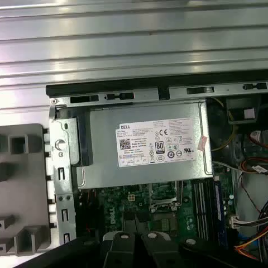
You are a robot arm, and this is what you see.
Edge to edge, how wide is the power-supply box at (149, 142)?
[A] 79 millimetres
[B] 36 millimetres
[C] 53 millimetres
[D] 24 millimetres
[A]
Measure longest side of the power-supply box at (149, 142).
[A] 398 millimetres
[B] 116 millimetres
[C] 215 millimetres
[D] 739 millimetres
[B]
